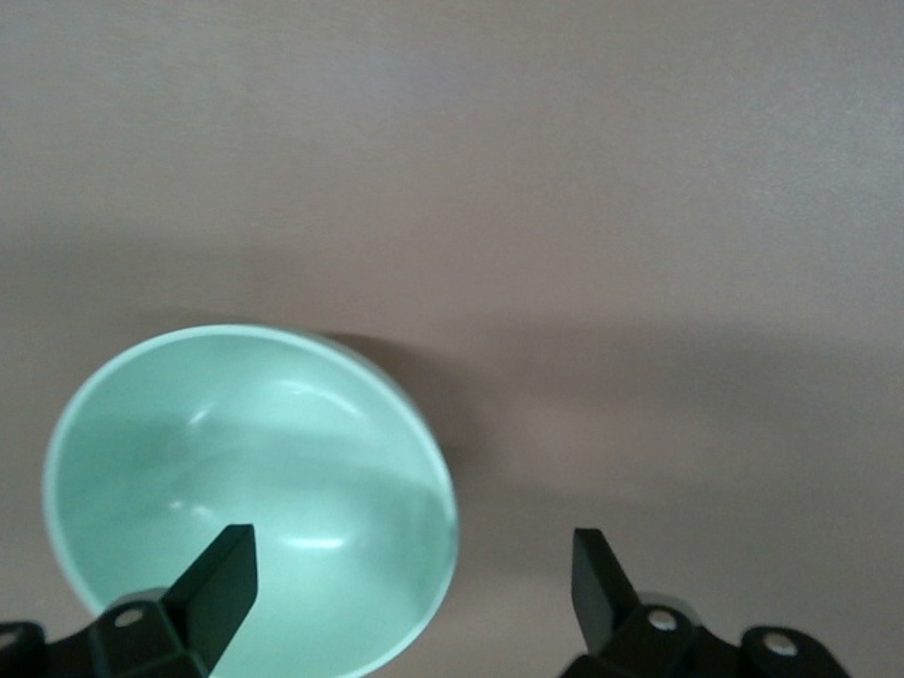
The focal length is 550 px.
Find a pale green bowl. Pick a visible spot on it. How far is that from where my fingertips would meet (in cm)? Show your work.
Where the fingertips would meet: pixel (419, 540), depth ≈ 16.4 cm
Pale green bowl: pixel (212, 427), depth ≈ 22.1 cm
Forward = object depth - fingertip depth = 22.1 - 16.4 = 5.7 cm
Right of the fingertips ≈ -8.8 cm
Down from the fingertips ≈ -2.5 cm
Distance = sqrt(forward^2 + right^2 + down^2) = sqrt(5.7^2 + (-8.8)^2 + (-2.5)^2) = 10.8 cm
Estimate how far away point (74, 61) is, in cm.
19.8
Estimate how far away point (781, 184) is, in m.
0.196
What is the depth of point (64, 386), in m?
0.230
